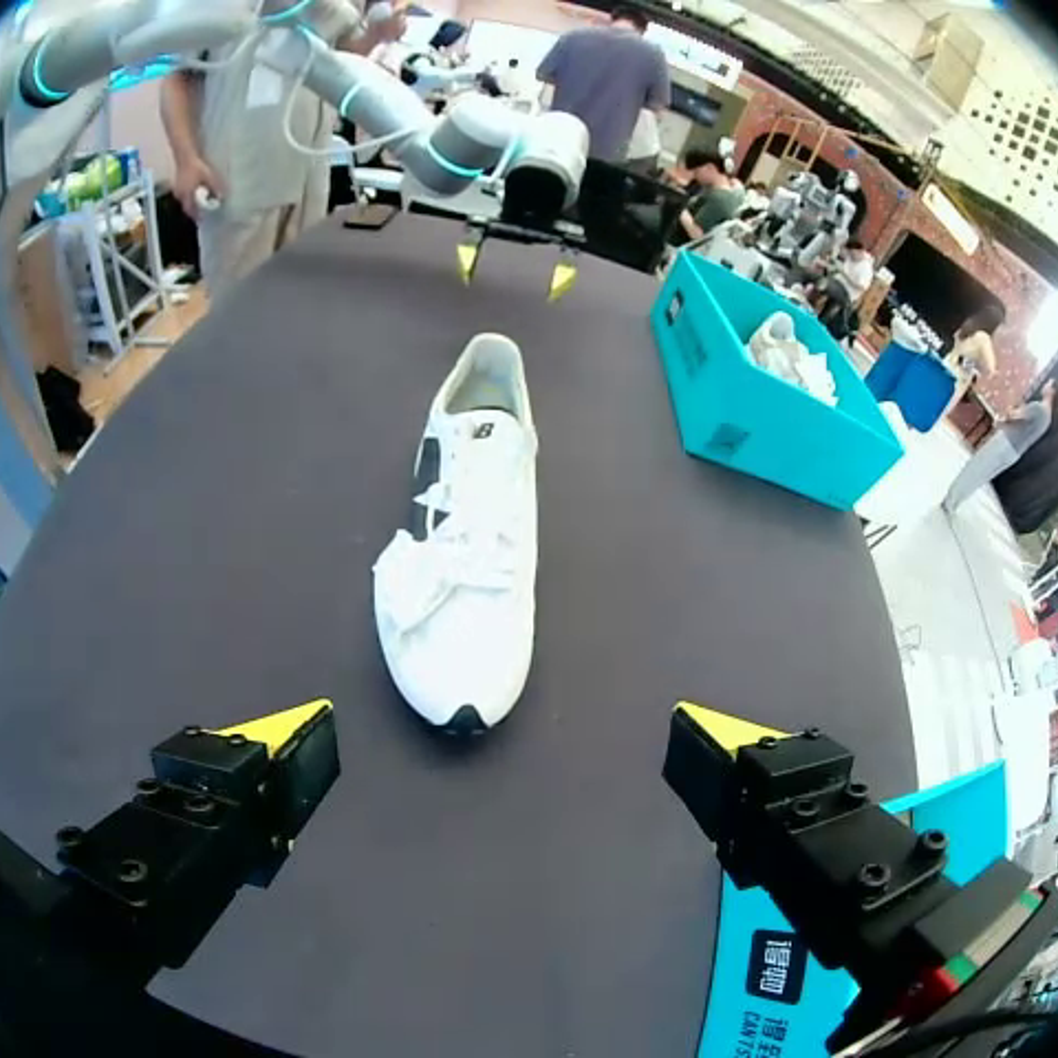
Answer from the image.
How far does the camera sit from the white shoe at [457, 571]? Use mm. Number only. 272
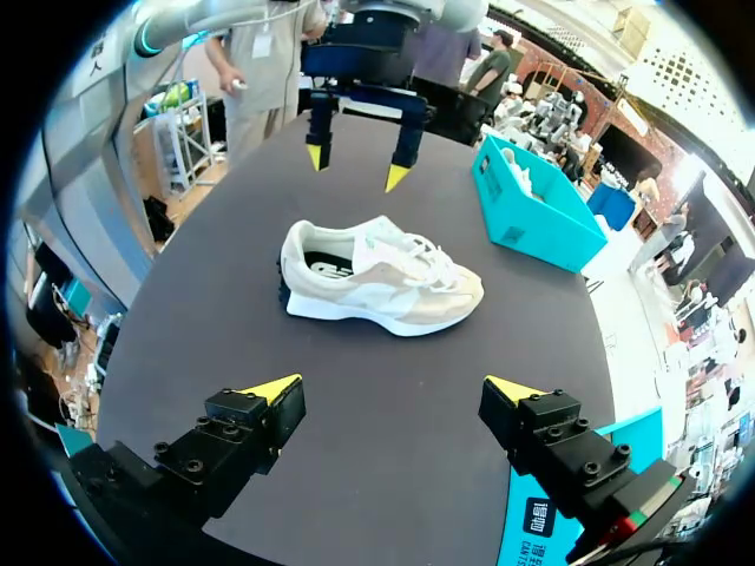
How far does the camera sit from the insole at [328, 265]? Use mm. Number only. 325
